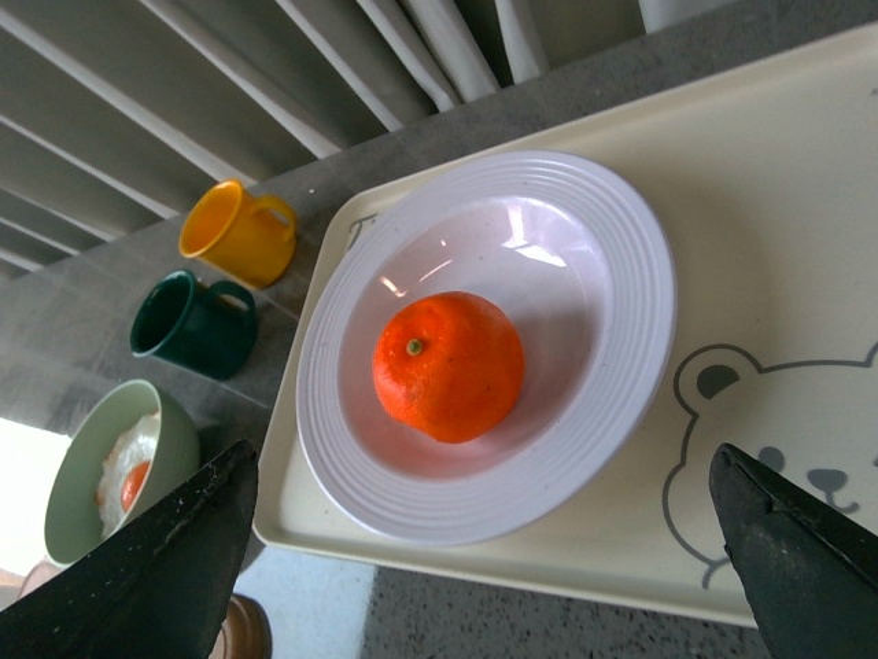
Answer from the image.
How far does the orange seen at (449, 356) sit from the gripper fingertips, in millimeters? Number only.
143
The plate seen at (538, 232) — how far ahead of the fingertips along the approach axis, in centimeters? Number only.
22
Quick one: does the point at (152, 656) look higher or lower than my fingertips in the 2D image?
lower
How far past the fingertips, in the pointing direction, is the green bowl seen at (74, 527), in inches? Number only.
8
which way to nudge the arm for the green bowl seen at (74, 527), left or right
left
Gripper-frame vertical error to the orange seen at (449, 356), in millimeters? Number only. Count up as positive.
-60
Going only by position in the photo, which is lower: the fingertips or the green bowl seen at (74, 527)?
the green bowl seen at (74, 527)
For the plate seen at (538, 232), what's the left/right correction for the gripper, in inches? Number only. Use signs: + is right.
2
